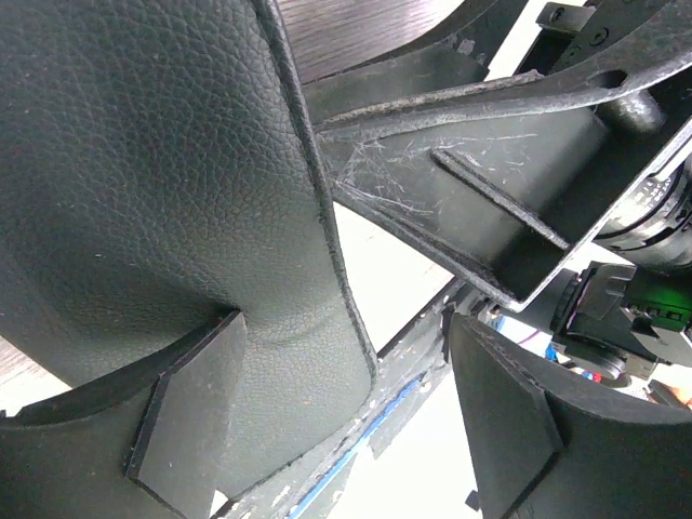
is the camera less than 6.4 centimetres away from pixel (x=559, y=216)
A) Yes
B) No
B
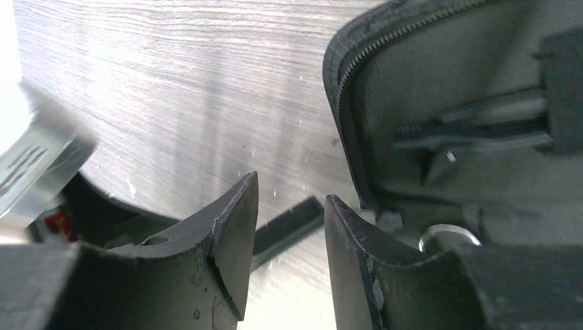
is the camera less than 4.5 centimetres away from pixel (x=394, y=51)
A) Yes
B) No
B
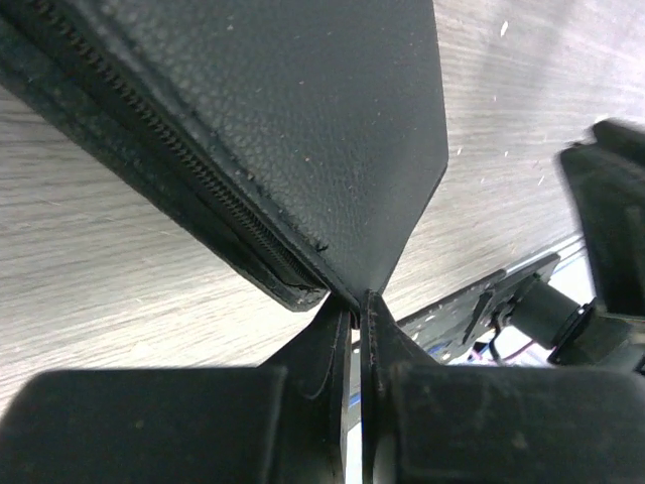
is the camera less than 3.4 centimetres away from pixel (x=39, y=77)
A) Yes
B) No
B
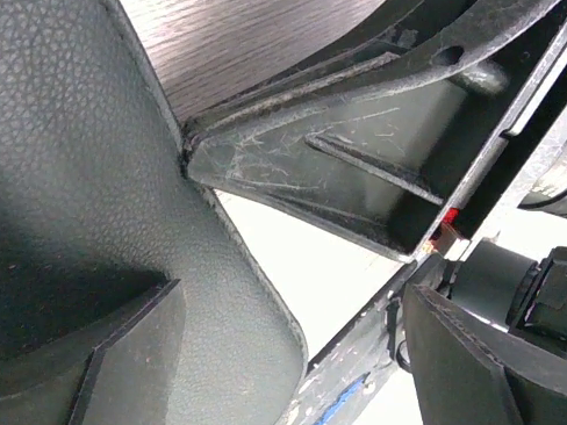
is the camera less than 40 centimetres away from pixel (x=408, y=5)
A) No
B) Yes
B
